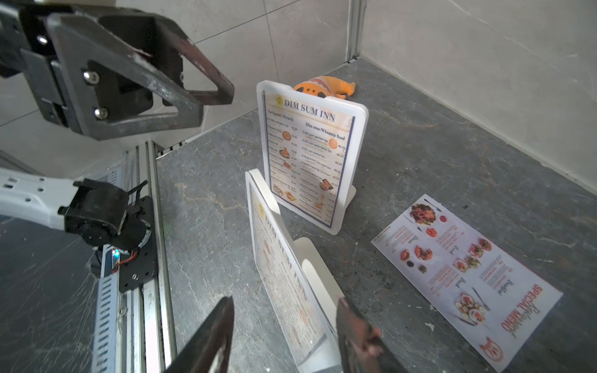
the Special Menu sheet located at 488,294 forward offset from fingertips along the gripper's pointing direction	14.0 centimetres
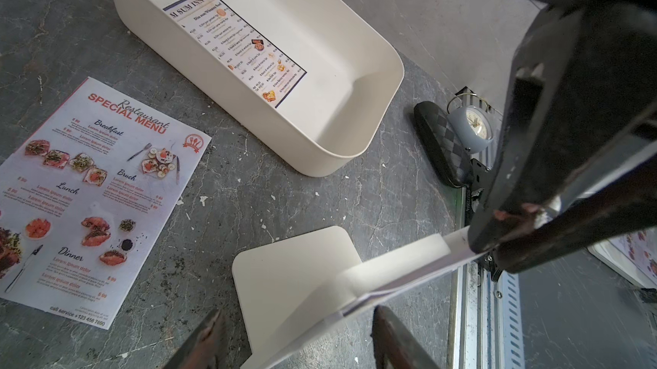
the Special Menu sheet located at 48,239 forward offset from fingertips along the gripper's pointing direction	11.0 centimetres
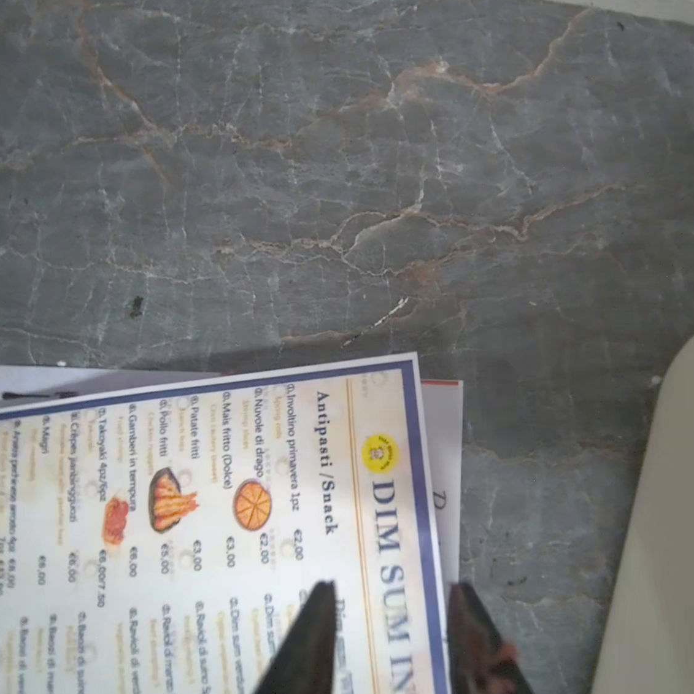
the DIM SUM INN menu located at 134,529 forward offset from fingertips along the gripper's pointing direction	5.5 centimetres
